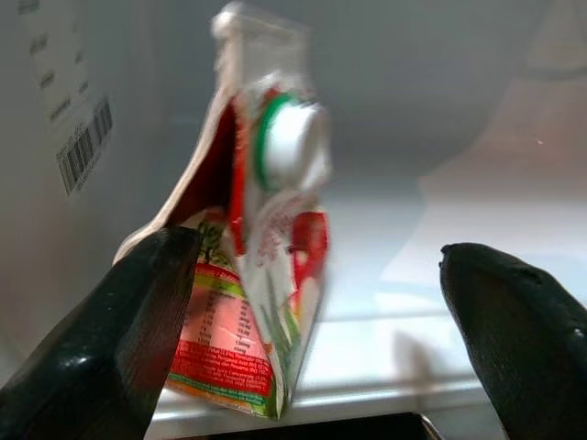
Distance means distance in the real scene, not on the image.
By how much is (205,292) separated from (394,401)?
0.331 ft

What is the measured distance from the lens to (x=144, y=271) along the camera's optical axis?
0.070 metres

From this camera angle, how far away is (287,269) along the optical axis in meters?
0.147

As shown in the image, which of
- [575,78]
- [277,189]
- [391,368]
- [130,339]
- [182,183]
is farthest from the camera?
[575,78]

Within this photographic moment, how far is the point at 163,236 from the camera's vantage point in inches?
3.30

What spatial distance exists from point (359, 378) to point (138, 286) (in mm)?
124

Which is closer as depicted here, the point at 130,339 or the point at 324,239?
the point at 130,339

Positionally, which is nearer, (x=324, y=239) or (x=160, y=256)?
(x=160, y=256)

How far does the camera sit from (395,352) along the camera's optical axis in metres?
0.170

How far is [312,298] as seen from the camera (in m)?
0.165

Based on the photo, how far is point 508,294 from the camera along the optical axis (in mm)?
73

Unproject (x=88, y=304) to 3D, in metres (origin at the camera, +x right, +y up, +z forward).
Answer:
(-0.035, -0.015, 0.063)

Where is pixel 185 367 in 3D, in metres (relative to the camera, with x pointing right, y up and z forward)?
(-0.034, -0.048, 0.119)

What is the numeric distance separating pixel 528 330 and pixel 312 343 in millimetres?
111

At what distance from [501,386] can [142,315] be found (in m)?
0.073

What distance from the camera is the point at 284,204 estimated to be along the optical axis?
13.7cm

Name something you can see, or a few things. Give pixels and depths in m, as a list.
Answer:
- pouch [256,276]: 0.122 m

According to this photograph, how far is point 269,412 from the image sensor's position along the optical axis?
12.0 cm
